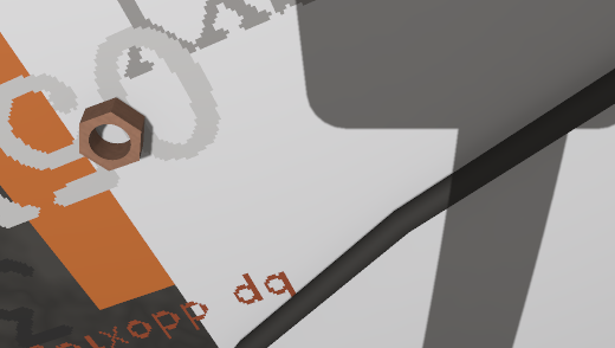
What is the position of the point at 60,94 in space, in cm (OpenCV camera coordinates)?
(-3.9, -1.3, 11.3)

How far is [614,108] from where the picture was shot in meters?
0.12

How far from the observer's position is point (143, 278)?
136 mm

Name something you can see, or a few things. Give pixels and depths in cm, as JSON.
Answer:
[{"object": "nut", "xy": [105, 148], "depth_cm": 11.7}]

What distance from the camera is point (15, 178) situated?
0.12 m

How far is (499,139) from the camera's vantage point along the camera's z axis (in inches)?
4.82

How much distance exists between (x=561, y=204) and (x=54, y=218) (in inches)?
3.55

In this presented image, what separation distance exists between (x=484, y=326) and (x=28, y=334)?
93 millimetres

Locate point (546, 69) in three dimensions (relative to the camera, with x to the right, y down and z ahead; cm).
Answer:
(3.7, -1.6, 11.6)

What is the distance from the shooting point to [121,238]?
0.13m

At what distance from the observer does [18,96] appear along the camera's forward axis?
113 mm

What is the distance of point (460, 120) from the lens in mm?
120

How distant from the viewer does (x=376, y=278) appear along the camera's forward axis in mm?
139
